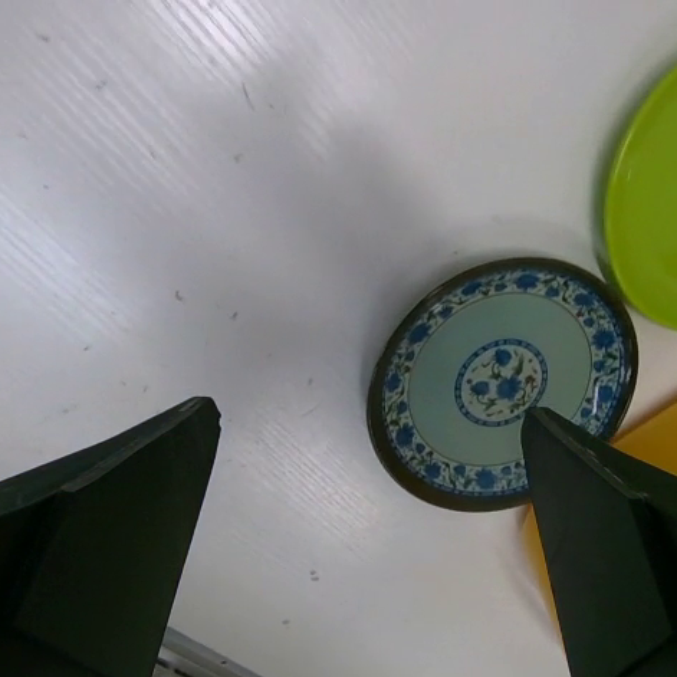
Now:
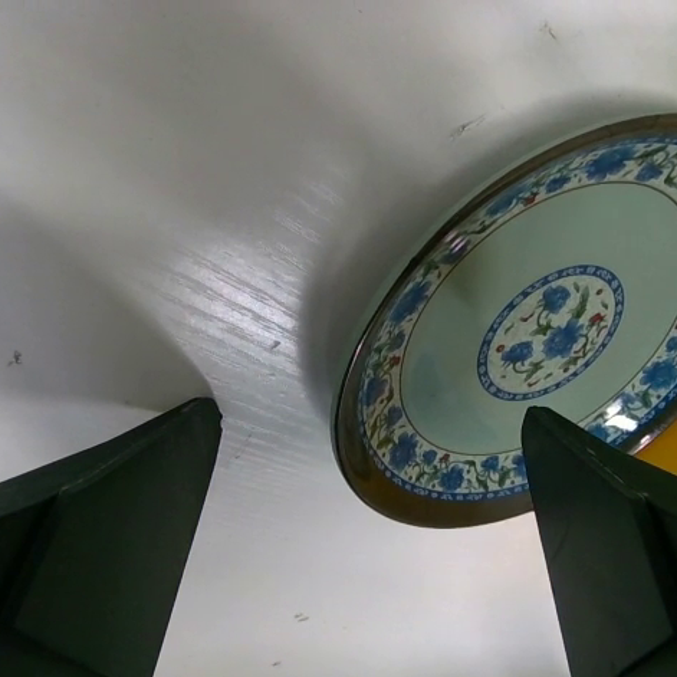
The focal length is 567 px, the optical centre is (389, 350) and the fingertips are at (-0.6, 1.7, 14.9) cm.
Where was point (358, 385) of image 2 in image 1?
[385, 372]
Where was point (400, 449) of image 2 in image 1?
[403, 433]
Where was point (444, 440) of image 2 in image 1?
[431, 439]
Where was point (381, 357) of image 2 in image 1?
[400, 362]
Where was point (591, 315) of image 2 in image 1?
[526, 375]
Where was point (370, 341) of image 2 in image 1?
[394, 346]
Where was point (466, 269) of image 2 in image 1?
[451, 324]
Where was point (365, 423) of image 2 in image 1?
[385, 401]
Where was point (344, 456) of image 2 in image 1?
[370, 418]
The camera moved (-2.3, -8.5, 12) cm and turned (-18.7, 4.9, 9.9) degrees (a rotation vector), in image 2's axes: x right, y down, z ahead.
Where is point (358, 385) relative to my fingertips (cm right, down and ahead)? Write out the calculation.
Match in image 1: (385, 372)
Lens distortion: small
With the camera's turn undone = (385, 372) rotated by (18.7, -4.9, -9.9) degrees = (322, 188)
Parallax in y = 188 - 385 = -197 px
Pixels from centre = 188 - 350 = -162 px
Depth = (focal length · move down - pixels from centre · move ahead) / parallax = (567 · (-8.5) - (-162) · 12) / (-197) = (-4819.5 - (-1944)) / (-197) = -2875.5 / (-197) = 14.6 cm
Right of the camera = (x - centre x) · depth / focal length = (358 - 389) · 14.6 / 567 = -0.8 cm
Down from the camera = (y - centre y) · depth / focal length = (385 - 350) · 14.6 / 567 = 0.9 cm
From the fingertips = (right, down, depth) - fingertips = (-0.8, 0.9, 14.6) - (-0.6, 1.7, 14.9) = (-0.2, -0.8, -0.3) cm
Between the fingers? yes
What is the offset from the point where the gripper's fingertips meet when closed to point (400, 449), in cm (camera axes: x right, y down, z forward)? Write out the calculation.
Match in image 1: (403, 433)
Lens distortion: small
With the camera's turn undone = (403, 433) rotated by (18.7, -4.9, -9.9) degrees = (352, 248)
Parallax in y = 248 - 449 = -201 px
Pixels from centre = 248 - 350 = -102 px
Depth = (focal length · move down - pixels from centre · move ahead) / parallax = (567 · (-8.5) - (-102) · 12) / (-201) = (-4819.5 - (-1224)) / (-201) = -3595.5 / (-201) = 17.9 cm
Right of the camera = (x - centre x) · depth / focal length = (400 - 389) · 17.9 / 567 = 0.3 cm
Down from the camera = (y - centre y) · depth / focal length = (449 - 350) · 17.9 / 567 = 3.1 cm
From the fingertips = (right, down, depth) - fingertips = (0.3, 3.1, 17.9) - (-0.6, 1.7, 14.9) = (0.9, 1.4, 3.0) cm
Between the fingers? no
